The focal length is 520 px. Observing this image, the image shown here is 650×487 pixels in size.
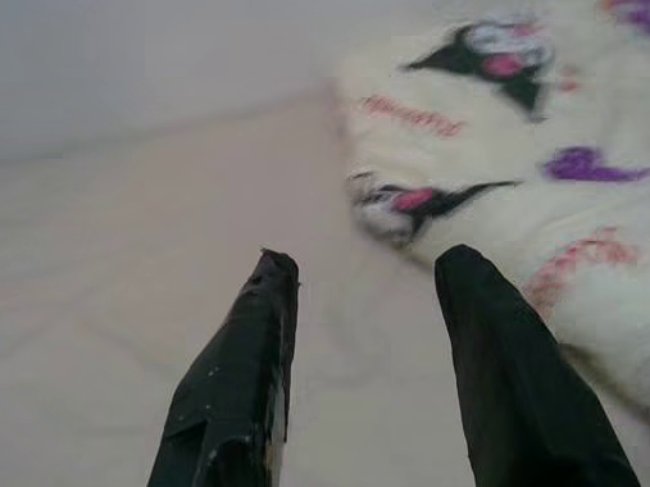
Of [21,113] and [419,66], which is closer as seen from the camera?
[419,66]

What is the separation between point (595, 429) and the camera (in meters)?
0.065

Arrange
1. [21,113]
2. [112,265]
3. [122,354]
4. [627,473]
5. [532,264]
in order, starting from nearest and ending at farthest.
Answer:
1. [627,473]
2. [532,264]
3. [122,354]
4. [112,265]
5. [21,113]

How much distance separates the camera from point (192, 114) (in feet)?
3.047

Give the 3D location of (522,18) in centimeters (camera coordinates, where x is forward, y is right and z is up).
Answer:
(80.6, 30.9, 35.2)

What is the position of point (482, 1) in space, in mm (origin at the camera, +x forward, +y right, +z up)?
(852, 262, 401)

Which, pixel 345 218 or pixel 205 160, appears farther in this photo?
pixel 205 160

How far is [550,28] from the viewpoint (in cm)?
78.8

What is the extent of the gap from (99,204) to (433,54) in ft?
1.864

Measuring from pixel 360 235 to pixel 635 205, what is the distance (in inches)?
11.69

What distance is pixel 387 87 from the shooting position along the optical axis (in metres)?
0.753

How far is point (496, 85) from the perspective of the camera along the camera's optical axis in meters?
0.736

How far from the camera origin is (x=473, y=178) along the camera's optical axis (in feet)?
2.042

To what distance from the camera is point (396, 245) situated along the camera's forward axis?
1.995ft

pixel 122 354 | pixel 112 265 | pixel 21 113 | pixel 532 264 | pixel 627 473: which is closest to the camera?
pixel 627 473

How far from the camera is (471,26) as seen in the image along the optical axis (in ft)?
2.653

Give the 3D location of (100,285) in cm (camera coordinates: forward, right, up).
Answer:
(70.5, -30.3, -5.6)

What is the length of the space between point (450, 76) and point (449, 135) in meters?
0.121

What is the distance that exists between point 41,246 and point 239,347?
0.819 meters

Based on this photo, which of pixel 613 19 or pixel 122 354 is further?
pixel 613 19

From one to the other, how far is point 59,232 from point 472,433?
829 mm

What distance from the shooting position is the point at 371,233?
2.133 ft

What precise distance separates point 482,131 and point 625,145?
16.5cm
